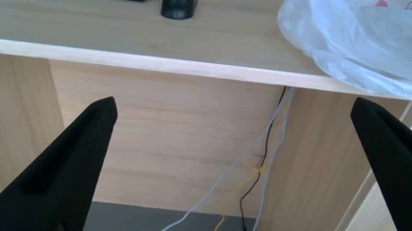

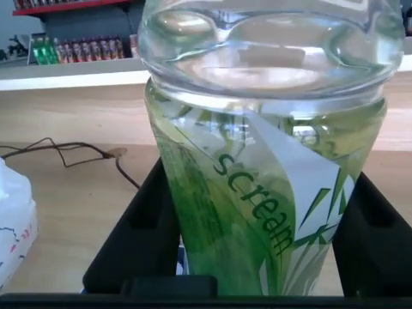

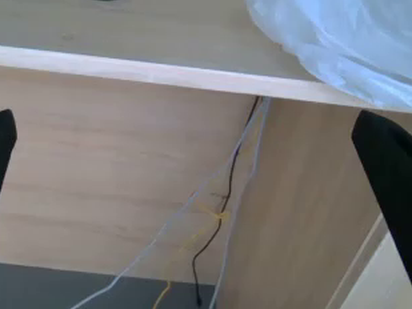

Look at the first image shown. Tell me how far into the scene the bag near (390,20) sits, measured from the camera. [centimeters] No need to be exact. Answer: around 26 centimeters
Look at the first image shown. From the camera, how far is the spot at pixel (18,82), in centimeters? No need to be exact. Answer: around 81 centimeters
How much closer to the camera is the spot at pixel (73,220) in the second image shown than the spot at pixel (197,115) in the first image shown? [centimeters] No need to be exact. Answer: 55 centimeters
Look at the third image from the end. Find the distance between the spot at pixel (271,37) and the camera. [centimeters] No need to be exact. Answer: around 41 centimeters
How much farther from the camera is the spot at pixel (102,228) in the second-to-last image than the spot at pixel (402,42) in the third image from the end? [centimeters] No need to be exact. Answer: 14 centimeters
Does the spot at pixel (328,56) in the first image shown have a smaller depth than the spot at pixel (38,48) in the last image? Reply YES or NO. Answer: NO
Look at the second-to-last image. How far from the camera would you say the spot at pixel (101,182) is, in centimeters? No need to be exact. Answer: around 51 centimeters
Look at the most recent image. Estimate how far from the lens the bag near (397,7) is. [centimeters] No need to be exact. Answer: around 28 centimeters
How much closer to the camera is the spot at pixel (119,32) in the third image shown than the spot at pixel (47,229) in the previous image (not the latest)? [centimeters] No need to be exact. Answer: 7 centimeters
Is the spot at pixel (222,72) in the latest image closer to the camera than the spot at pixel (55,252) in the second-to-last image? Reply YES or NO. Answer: YES
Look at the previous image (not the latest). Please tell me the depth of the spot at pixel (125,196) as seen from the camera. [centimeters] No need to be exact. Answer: around 46 centimeters
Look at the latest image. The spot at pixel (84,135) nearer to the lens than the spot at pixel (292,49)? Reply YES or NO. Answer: NO
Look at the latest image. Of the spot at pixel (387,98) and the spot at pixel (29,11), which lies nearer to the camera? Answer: the spot at pixel (387,98)
